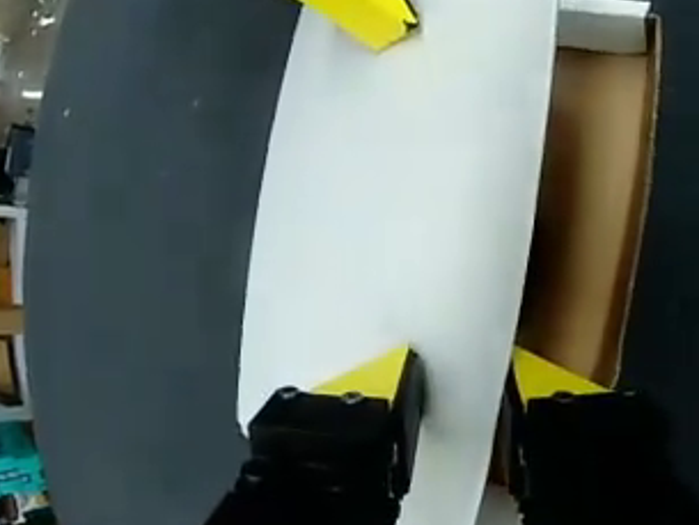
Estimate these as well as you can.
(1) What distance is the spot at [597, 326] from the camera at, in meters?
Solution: 0.147 m.
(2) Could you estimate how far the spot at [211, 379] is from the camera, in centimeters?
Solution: 28.7 cm.
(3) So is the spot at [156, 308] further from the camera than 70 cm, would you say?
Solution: No.
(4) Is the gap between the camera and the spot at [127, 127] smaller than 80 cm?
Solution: Yes.
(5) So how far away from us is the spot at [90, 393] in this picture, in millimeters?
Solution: 402 mm.
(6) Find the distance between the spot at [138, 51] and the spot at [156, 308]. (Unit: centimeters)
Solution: 19.3 cm.
